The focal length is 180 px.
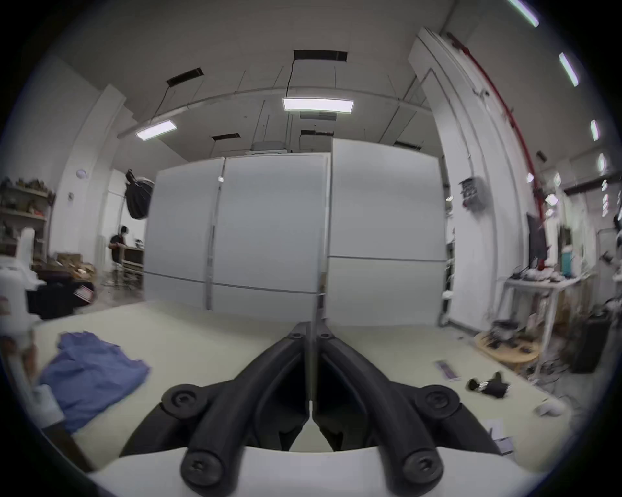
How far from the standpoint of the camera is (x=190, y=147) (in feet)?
21.267

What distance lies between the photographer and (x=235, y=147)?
6975mm

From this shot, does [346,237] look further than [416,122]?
No

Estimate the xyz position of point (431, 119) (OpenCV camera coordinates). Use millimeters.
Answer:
(3965, -4235, 4185)

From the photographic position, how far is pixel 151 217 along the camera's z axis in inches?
61.05

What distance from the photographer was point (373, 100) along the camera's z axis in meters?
3.123

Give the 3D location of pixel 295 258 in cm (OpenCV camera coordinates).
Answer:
(-12.8, 7.4, 151.1)

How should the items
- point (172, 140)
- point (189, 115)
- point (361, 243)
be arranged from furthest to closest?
point (172, 140), point (189, 115), point (361, 243)

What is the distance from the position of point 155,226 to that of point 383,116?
6.800m

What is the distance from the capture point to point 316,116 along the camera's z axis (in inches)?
206.92

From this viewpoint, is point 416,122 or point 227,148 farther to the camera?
point 227,148

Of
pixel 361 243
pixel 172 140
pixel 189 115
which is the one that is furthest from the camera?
pixel 172 140

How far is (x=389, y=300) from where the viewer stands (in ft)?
4.823

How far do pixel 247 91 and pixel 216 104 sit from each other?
2347 millimetres

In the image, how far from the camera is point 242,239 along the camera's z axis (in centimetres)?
152.6

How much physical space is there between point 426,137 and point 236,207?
23.949 ft

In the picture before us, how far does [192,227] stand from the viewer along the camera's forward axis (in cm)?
153.1

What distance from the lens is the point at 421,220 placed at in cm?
151.3

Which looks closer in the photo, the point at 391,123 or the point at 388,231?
the point at 388,231

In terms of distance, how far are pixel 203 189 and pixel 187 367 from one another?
5.282 feet

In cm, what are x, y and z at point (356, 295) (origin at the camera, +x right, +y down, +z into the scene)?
(38.2, 39.0, 147.2)

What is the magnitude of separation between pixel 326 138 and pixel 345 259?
6823 millimetres

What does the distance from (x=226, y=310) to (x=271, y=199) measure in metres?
1.068
